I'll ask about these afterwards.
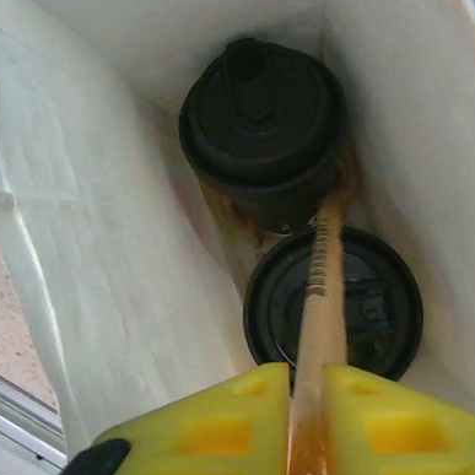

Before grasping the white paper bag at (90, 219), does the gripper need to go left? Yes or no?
Yes
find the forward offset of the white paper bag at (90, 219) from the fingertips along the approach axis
About 7.7 cm
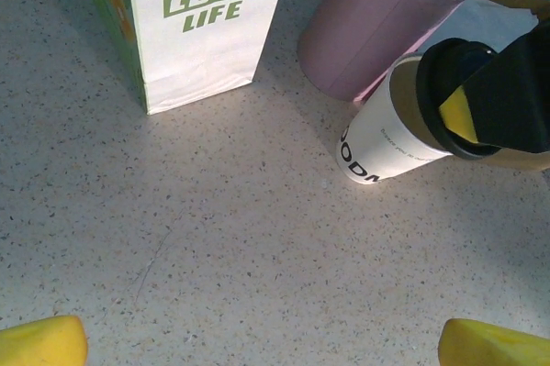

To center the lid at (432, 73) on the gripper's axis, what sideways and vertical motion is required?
Right 11.6 cm / up 4.3 cm
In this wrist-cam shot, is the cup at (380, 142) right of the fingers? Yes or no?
Yes
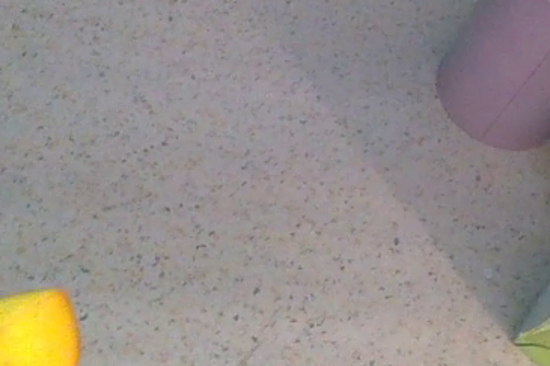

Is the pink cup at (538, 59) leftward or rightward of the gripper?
Right
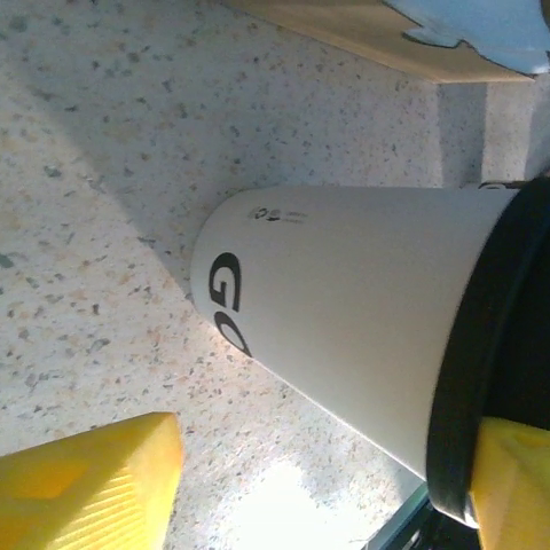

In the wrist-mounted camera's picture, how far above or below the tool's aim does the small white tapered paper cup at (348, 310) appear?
Up 2.0 cm
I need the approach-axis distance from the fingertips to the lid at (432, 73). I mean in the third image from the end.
About 19.1 cm
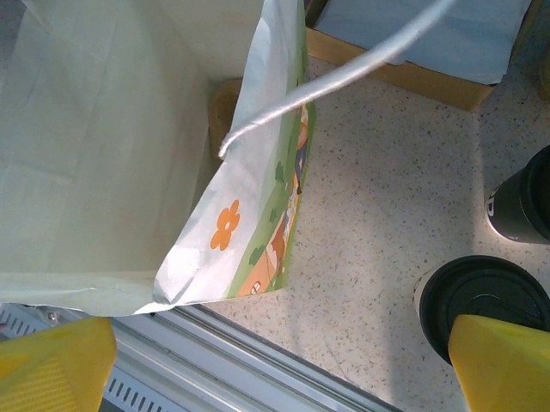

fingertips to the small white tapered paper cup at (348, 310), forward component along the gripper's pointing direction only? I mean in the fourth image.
About 1.9 cm
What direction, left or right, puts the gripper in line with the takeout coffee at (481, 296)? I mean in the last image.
Right
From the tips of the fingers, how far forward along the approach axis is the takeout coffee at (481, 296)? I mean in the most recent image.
About 11.7 cm
